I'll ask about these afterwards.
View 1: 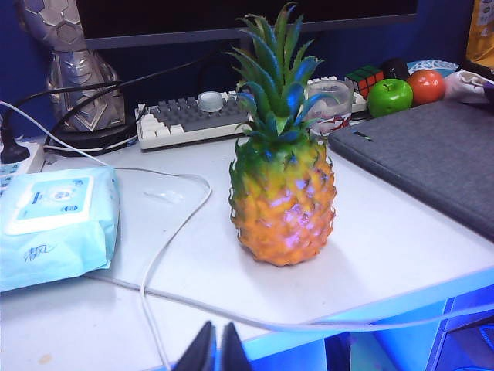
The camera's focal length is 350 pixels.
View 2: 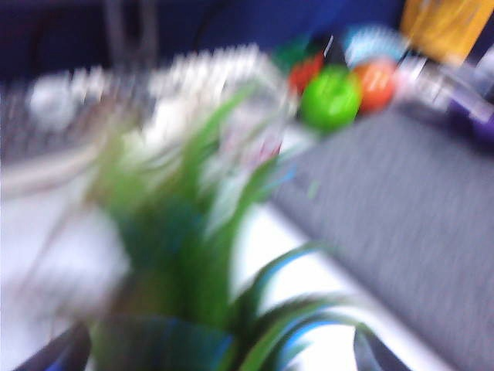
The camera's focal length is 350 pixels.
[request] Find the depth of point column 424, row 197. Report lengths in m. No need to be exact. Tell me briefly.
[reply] The camera is 0.38 meters from point column 424, row 197.
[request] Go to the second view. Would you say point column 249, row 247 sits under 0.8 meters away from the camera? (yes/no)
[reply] yes
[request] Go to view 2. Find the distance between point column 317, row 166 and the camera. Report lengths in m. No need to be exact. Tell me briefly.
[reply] I'd estimate 0.39 meters.
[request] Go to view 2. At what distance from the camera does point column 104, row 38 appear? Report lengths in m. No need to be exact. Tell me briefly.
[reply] 0.46 meters from the camera.
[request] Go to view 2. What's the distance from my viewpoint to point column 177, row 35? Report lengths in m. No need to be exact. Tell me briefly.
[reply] 0.53 meters.
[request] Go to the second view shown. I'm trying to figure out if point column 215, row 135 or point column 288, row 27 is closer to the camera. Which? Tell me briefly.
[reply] Closer: point column 215, row 135
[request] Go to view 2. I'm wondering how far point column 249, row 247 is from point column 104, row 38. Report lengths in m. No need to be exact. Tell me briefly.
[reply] Roughly 0.34 meters in a straight line.
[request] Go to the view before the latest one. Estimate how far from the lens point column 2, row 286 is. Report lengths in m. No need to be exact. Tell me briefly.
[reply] 0.31 meters from the camera.
